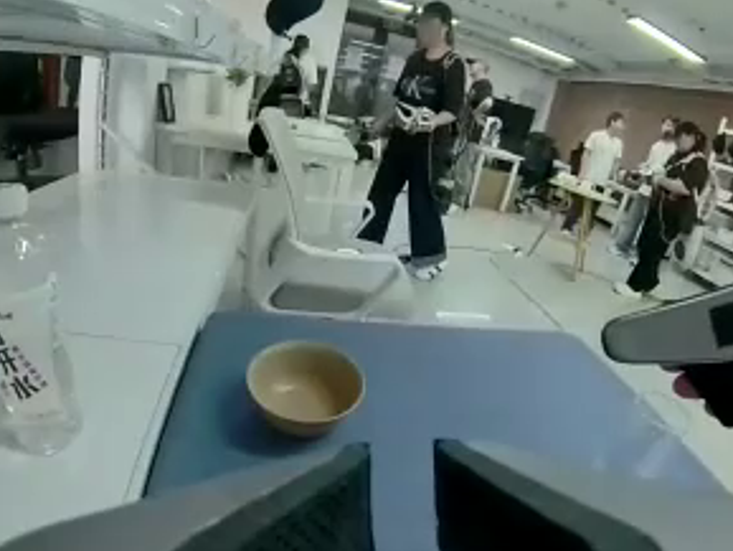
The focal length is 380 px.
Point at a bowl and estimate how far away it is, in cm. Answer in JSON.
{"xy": [305, 387], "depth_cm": 39.2}
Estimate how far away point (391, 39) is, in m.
4.731
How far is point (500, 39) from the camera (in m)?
4.703
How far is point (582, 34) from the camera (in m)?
4.496
